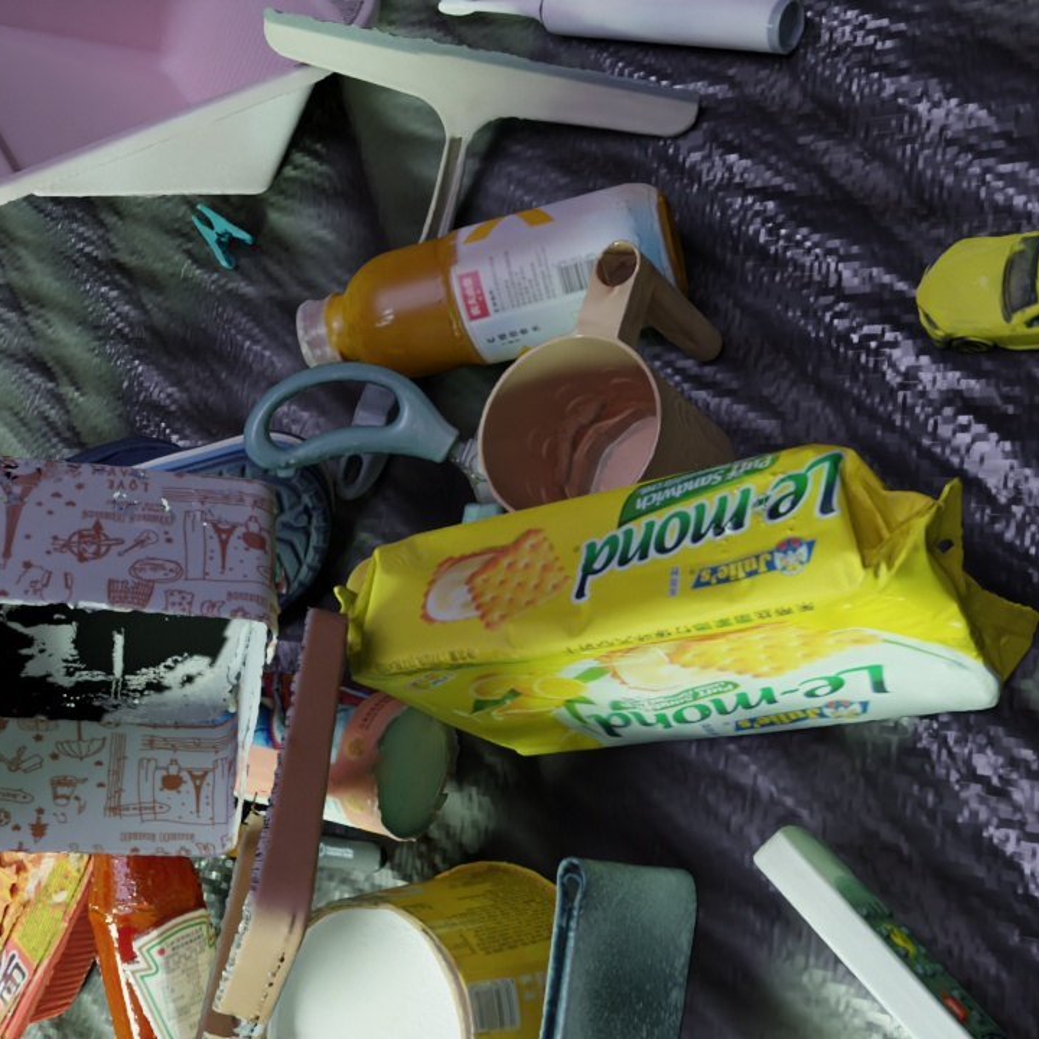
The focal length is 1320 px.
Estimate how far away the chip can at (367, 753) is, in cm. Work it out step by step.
Opposite edges: (251, 732), (448, 779)
Actual span parallel to the image plane: about 10.5 cm
Span in pixels = sqrt((448 - 251)^2 + (779 - 732)^2) = 203 px
Depth = focal length * actual span / span in pixels = 1320 * 10.5 / 203 = 68.3 cm
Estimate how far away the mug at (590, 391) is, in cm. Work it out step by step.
Opposite edges: (614, 242), (614, 489)
Actual span parallel to the image plane: about 10.9 cm
Span in pixels = 489 - 242 = 247 px
Depth = focal length * actual span / span in pixels = 1320 * 10.9 / 247 = 58.3 cm
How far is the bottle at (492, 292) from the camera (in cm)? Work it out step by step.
Opposite edges: (300, 347), (677, 238)
Actual span parallel to the image plane: about 19.2 cm
Span in pixels = sqrt((677 - 300)^2 + (347 - 238)^2) = 392 px
Depth = focal length * actual span / span in pixels = 1320 * 19.2 / 392 = 64.7 cm
